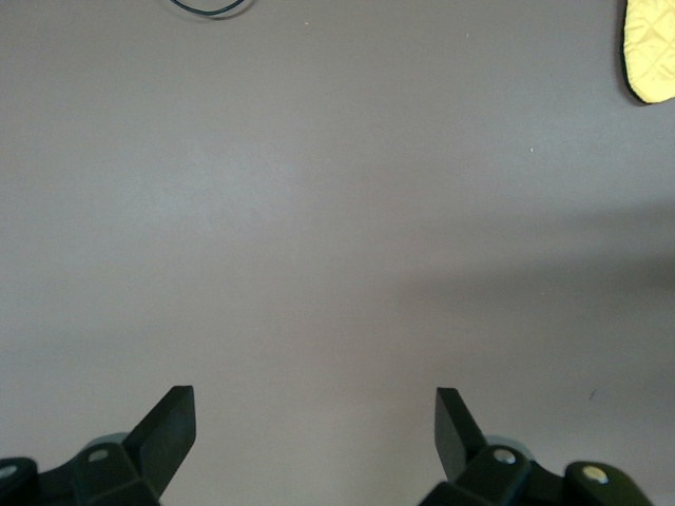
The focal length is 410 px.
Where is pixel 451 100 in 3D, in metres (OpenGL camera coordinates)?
(0.153, 0.217, -0.562)

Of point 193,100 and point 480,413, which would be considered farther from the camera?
point 480,413

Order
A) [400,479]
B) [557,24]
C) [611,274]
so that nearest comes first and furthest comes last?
[557,24], [611,274], [400,479]

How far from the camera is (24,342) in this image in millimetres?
630

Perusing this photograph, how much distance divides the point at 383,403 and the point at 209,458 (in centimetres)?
29.1

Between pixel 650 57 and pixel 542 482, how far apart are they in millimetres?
639

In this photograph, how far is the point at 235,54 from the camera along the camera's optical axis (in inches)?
22.19

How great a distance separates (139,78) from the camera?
57.2 centimetres

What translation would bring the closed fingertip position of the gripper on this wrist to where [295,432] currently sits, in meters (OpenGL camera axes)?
(-0.060, -0.210, -0.469)

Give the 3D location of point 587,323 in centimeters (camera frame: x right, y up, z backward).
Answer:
(36.3, -9.6, -59.5)

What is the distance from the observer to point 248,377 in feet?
2.048

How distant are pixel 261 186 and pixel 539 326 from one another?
0.455 meters

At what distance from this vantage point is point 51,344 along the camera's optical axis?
629mm

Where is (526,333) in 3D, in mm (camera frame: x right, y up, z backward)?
(275, -112, -601)

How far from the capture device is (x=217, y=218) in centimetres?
59.4

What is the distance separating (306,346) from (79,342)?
352 millimetres

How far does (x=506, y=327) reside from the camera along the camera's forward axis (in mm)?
600

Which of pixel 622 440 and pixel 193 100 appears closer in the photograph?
pixel 193 100

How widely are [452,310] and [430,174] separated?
0.200 meters

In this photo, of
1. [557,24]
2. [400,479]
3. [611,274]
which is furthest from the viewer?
[400,479]

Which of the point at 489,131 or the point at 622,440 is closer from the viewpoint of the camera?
the point at 489,131

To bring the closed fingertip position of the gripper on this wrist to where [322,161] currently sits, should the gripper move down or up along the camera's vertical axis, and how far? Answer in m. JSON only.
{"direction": "up", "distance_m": 0.197}

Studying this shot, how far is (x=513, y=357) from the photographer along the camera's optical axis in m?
0.606

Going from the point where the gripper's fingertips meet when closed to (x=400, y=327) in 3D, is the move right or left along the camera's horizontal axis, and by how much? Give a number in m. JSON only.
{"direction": "right", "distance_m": 0.098}

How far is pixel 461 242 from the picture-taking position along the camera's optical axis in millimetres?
586

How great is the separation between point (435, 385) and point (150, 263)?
18.28 inches

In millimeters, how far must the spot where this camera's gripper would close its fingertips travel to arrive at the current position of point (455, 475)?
60
